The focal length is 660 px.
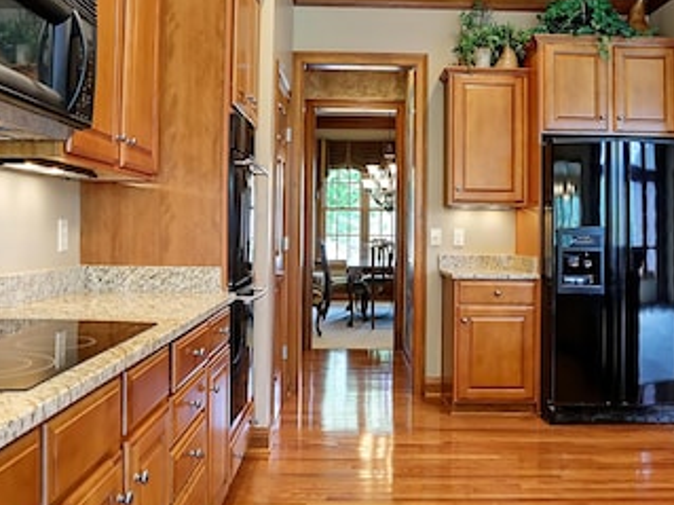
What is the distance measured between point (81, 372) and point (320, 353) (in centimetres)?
491

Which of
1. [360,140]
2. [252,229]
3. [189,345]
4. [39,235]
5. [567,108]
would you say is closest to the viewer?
[189,345]

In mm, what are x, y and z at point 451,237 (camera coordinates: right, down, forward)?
(801, -111, 4611)

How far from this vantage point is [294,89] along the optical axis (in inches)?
180

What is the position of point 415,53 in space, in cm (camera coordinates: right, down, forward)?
(55, -141, 458)

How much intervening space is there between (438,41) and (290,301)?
2101mm

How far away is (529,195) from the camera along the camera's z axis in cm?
423

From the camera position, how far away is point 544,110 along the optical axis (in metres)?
4.00

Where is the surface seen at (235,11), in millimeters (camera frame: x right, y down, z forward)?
(-428, -1022, 2749)

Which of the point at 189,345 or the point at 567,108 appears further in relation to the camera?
the point at 567,108

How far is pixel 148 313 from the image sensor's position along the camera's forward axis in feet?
6.86

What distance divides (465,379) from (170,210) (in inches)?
87.1

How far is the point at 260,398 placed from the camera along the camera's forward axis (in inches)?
135

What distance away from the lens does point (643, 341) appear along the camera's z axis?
387 cm

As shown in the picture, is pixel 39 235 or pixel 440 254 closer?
pixel 39 235

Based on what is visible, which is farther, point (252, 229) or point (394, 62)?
point (394, 62)

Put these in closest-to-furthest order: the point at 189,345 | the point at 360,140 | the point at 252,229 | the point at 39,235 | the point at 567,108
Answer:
1. the point at 189,345
2. the point at 39,235
3. the point at 252,229
4. the point at 567,108
5. the point at 360,140

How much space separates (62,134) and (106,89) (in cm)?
44

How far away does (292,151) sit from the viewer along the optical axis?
4.59m

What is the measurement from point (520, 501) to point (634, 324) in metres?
1.54

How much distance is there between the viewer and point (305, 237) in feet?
19.3

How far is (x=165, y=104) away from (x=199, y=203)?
433 millimetres

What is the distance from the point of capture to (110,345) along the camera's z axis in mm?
1545
